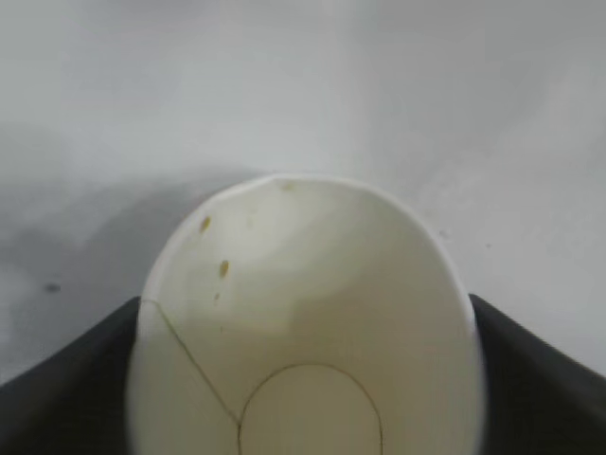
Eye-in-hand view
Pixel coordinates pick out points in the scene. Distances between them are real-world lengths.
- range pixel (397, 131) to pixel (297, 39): 4 centimetres
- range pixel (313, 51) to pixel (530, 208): 10 centimetres
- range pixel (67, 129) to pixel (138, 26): 4 centimetres
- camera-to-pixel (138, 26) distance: 14 centimetres
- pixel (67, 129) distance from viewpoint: 16 centimetres
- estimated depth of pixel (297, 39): 15 centimetres
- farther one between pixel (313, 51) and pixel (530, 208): pixel (530, 208)
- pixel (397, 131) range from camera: 16 centimetres
